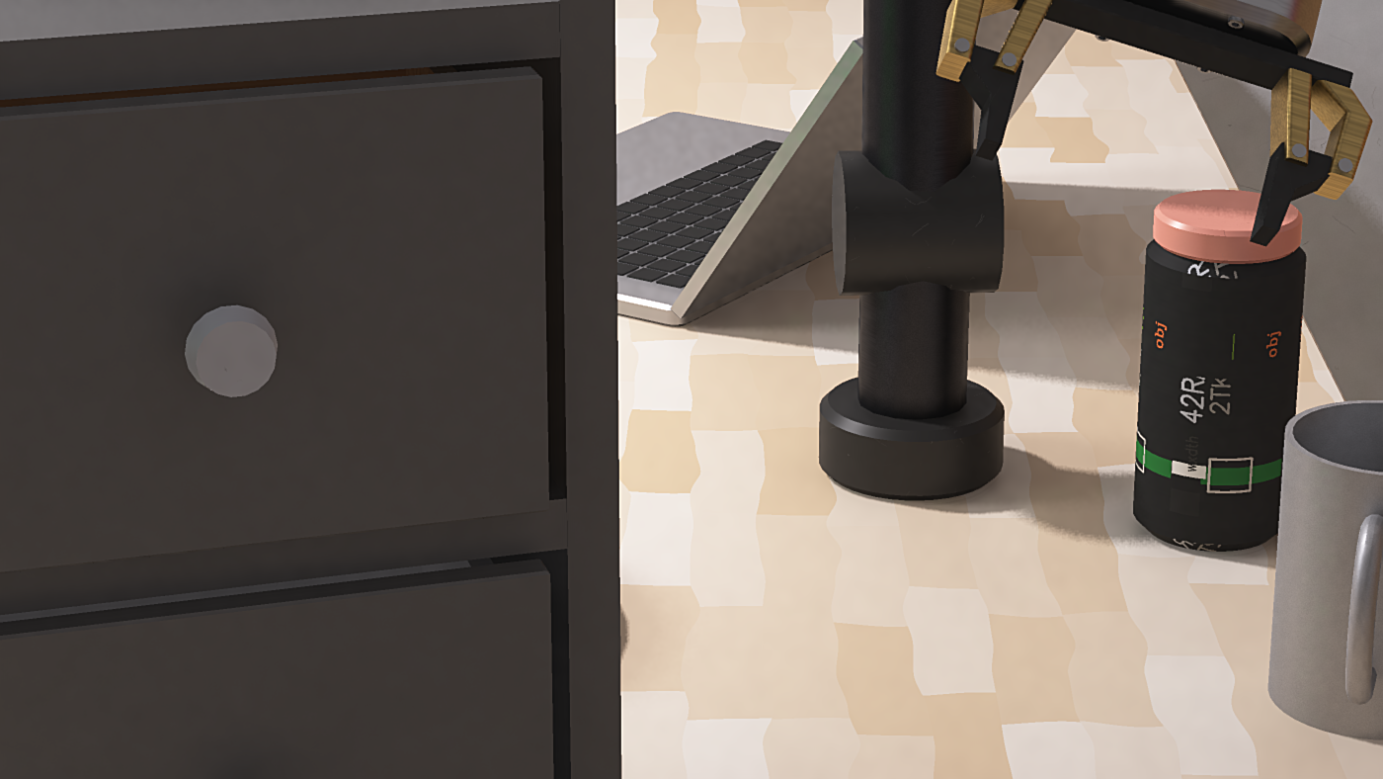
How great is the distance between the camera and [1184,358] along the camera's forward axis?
1.471 m

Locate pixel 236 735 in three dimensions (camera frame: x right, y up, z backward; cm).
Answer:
(-14.5, -11.0, -106.6)

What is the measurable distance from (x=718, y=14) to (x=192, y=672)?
1.420m

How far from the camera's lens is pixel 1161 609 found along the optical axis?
144.4 cm

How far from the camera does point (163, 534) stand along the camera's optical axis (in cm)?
103.5

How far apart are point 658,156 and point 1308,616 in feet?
2.611

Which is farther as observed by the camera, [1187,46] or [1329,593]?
[1329,593]

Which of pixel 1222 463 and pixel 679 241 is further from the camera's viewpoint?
pixel 679 241

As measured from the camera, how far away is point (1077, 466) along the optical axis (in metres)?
1.599

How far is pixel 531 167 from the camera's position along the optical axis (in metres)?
1.029

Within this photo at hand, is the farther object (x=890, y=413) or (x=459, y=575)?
(x=890, y=413)

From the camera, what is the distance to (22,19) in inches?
39.58

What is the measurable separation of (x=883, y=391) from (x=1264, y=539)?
0.190 meters

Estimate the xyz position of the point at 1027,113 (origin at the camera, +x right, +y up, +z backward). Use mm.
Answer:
(219, 180, -2173)

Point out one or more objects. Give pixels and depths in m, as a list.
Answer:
- jar (1216, 371): 1.467 m

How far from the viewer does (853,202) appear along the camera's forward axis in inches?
59.81

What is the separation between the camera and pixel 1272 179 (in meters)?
1.026

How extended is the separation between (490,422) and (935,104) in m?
0.508
